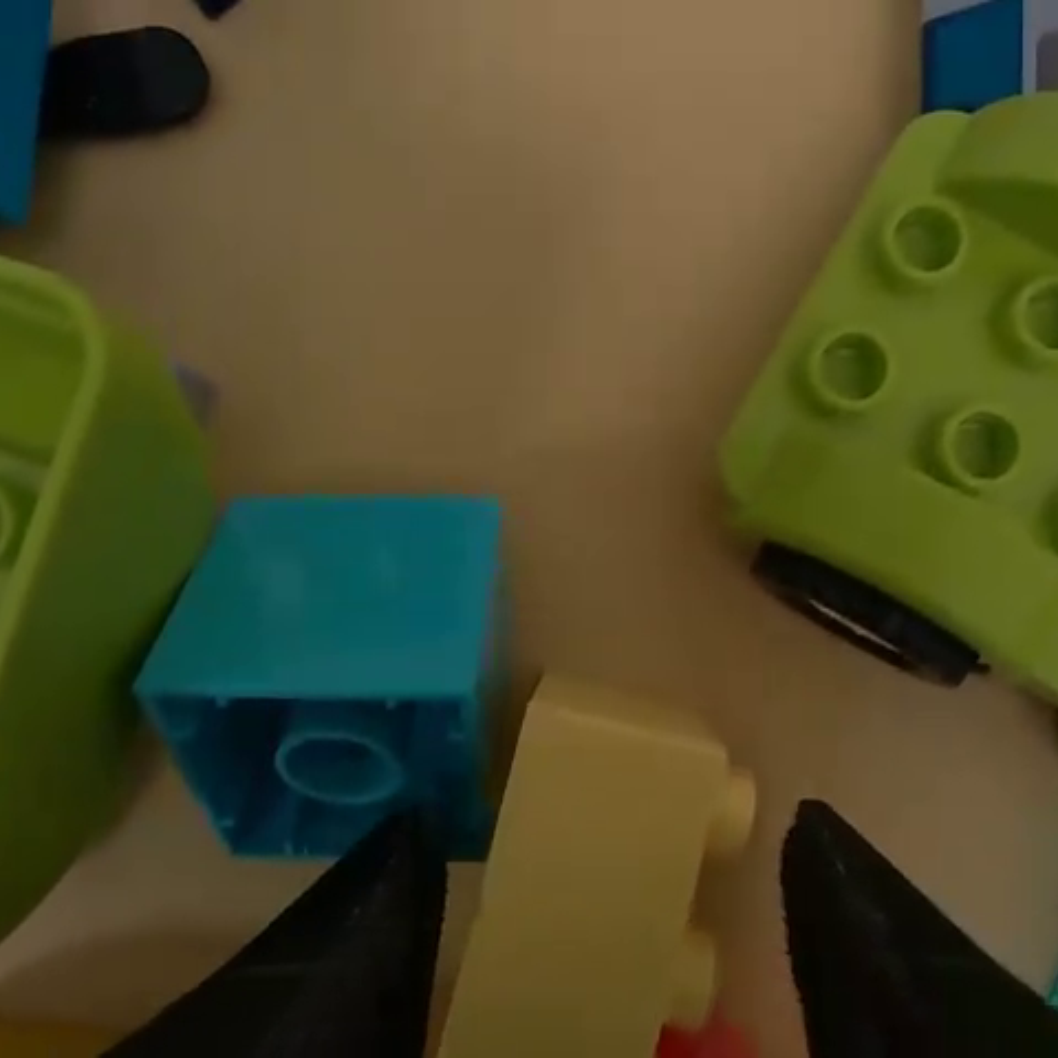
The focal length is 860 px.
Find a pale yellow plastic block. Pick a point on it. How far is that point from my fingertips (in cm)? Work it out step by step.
Where the fingertips would meet: pixel (609, 849), depth ≈ 9.5 cm
Pale yellow plastic block: pixel (589, 873), depth ≈ 8.1 cm
Forward = object depth - fingertip depth = 8.1 - 9.5 = -1.4 cm
Right of the fingertips ≈ -0.2 cm
Down from the fingertips ≈ -0.3 cm
Distance = √(forward² + right² + down²) = √((-1.4)² + (-0.2)² + (-0.3)²) = 1.4 cm
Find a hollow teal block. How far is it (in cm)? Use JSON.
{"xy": [340, 585], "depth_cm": 9.1}
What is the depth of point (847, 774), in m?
0.112
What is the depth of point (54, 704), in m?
0.080
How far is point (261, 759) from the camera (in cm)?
10.0
